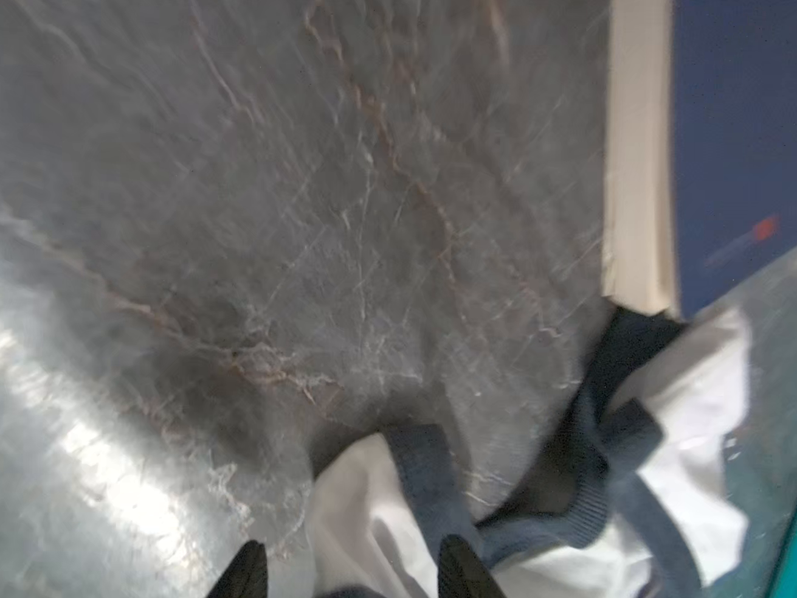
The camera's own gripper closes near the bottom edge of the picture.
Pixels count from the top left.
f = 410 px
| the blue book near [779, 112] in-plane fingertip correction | right: 0.110 m, up: 0.090 m |
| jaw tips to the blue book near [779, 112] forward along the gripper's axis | 0.056 m |
